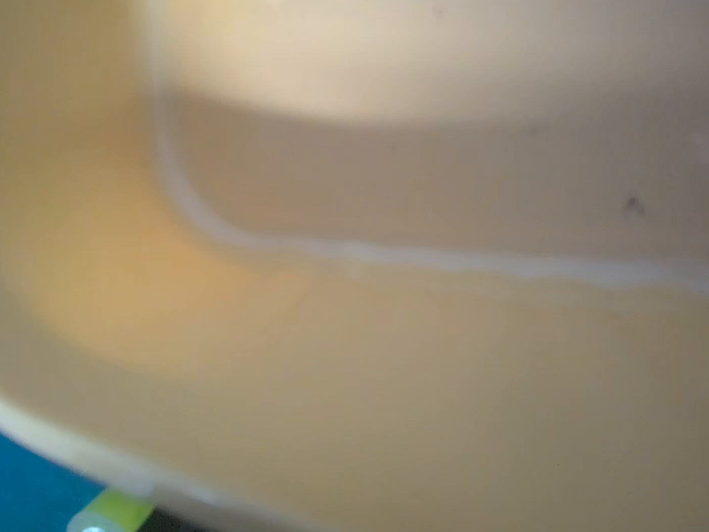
| distance camera to the spot at x=666, y=58 | 2.8 inches |
| camera range to the spot at x=692, y=270 | 3.0 inches |
| farther object (the spot at x=523, y=528 | the spot at x=658, y=226) | the spot at x=658, y=226 |
| the spot at x=664, y=67 distance to camera | 2.8 inches |
| the spot at x=659, y=259 distance from viewpoint | 3.0 inches |
| the spot at x=95, y=490 camera range | 5.5 inches |
| the spot at x=659, y=259–the spot at x=523, y=528 distance | 2.3 inches |
